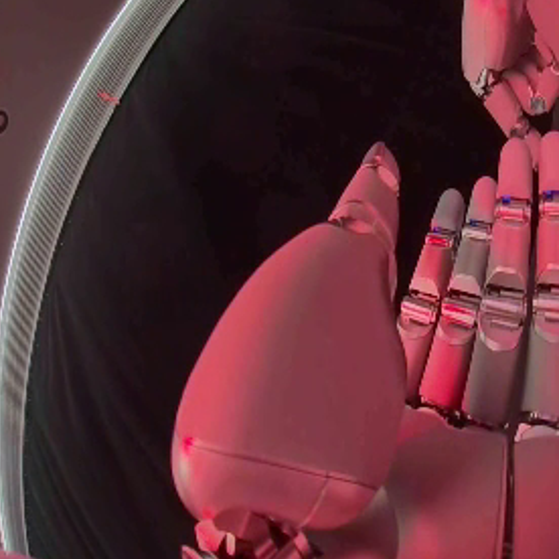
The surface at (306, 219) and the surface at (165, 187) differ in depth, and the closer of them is the surface at (306, 219).
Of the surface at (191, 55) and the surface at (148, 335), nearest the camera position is the surface at (148, 335).
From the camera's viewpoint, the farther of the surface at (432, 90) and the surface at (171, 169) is the surface at (171, 169).
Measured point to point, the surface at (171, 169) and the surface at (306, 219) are 18 inches apart.
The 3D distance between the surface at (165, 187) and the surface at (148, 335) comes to 13 inches.
